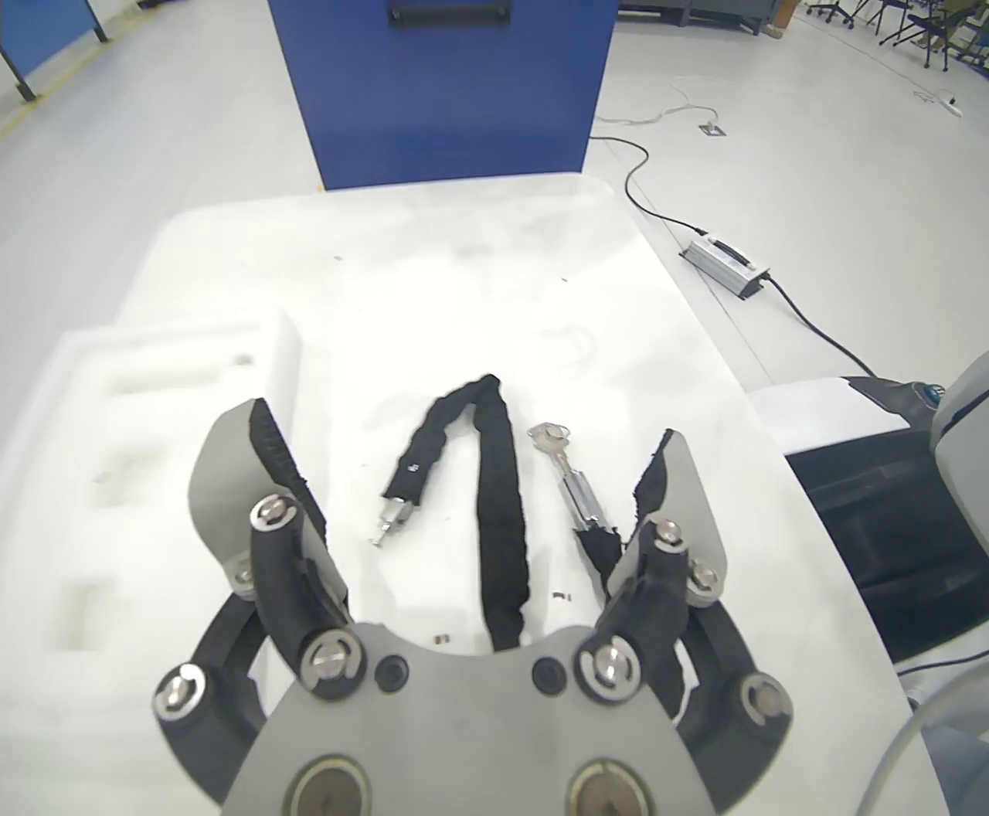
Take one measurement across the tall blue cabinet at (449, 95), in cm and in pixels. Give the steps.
Actual size ≈ 40.1 cm
Opposite edges: (295, 95), (599, 95)
Apparent size = 599 - 295 = 304 px
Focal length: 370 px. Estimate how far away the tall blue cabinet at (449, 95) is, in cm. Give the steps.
Depth = focal length × actual size / apparent size = 370 × 40.1 / 304 = 48.8 cm
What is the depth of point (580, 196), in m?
0.481
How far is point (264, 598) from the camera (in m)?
0.070
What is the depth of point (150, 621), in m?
0.198
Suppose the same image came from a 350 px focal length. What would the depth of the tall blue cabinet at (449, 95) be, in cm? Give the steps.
Depth = focal length × actual size / apparent size = 350 × 40.1 / 304 = 46.2 cm
